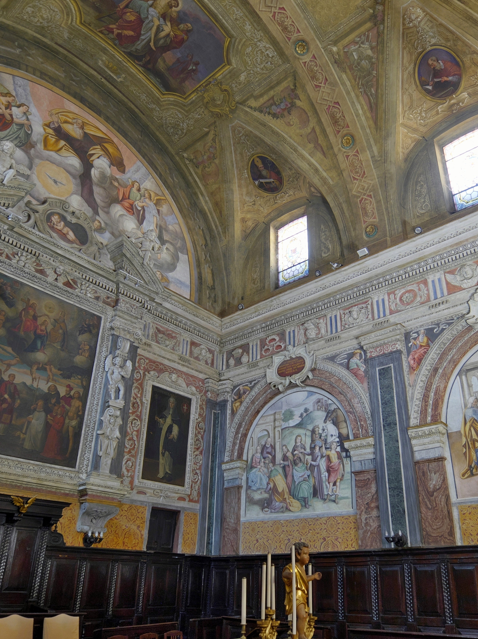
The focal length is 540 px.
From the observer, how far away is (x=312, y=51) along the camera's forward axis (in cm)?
1263

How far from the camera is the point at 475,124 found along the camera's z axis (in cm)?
1225

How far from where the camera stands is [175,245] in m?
15.2

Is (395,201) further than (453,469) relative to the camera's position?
Yes

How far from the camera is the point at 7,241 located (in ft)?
36.4

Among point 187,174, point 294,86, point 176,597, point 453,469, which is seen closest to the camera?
point 453,469

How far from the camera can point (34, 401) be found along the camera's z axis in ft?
34.9

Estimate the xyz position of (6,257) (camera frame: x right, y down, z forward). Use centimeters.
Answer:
(-465, -123, 1101)

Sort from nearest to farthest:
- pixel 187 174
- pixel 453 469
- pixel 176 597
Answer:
pixel 453 469
pixel 176 597
pixel 187 174

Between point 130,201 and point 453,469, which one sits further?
point 130,201

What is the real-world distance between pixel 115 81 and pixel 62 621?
495 inches

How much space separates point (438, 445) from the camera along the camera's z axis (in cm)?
977

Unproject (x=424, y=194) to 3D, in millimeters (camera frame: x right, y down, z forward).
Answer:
(4334, -2924, 12669)

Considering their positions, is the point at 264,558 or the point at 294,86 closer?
the point at 264,558

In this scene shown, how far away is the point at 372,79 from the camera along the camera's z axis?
12.7 metres

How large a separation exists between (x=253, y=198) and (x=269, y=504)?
8.51m

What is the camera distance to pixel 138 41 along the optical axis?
1357 centimetres

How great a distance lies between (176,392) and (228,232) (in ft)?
17.1

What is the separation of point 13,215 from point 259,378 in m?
6.73

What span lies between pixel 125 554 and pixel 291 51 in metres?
11.7

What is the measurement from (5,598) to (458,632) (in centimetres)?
722

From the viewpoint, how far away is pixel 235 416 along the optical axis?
13.7 m

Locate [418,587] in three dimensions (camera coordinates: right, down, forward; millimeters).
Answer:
(3045, 4550, 8899)
